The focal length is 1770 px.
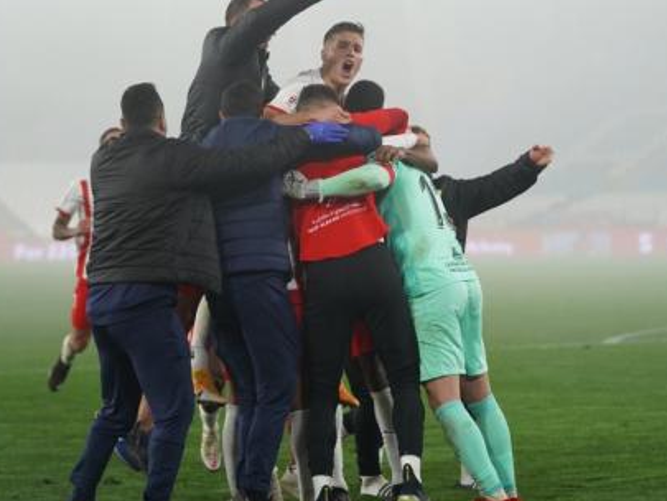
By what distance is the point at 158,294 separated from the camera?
7.15 m

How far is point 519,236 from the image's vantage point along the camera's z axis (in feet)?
218

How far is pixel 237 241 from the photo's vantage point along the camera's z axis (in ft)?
24.0

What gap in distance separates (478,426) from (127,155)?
194cm

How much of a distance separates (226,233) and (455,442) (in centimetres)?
128

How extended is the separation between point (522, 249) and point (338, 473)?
2290 inches

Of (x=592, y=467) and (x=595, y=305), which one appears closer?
(x=592, y=467)

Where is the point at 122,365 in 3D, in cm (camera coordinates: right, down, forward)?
(-88, 48, 745)

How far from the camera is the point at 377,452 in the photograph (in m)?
8.78

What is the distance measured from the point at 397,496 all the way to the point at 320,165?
1412 millimetres

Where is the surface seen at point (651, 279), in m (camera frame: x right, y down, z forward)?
(6.87, 0.62, 38.25)

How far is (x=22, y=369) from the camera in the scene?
1699 cm

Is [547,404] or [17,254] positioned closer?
[547,404]

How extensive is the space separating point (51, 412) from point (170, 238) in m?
6.14

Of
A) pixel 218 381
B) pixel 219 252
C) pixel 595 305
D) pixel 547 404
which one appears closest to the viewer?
pixel 219 252

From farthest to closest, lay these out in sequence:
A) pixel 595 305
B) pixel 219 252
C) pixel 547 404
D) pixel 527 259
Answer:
pixel 527 259
pixel 595 305
pixel 547 404
pixel 219 252

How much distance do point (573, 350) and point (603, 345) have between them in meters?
0.74

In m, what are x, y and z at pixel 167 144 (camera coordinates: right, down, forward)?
(-0.67, -0.43, 7.16)

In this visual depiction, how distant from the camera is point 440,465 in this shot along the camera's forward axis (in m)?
9.75

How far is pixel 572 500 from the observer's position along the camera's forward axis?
26.0 feet

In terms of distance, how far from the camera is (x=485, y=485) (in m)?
7.26

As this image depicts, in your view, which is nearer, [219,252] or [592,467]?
[219,252]

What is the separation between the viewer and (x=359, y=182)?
723cm
